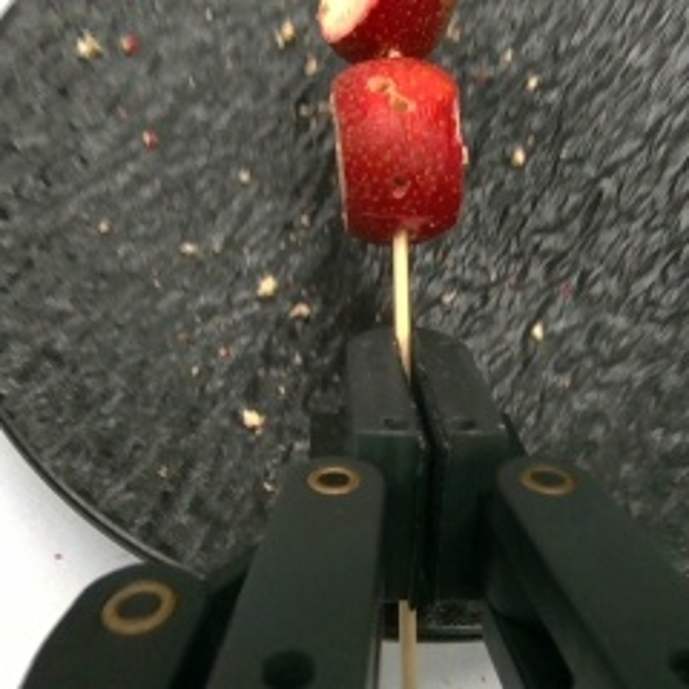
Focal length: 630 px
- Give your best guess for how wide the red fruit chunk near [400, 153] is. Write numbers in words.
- Two centimetres.
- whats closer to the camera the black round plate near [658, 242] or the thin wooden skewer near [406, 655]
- The thin wooden skewer.
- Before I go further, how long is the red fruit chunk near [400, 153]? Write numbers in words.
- Three centimetres.
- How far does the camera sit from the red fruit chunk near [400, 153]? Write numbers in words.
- Nine centimetres.
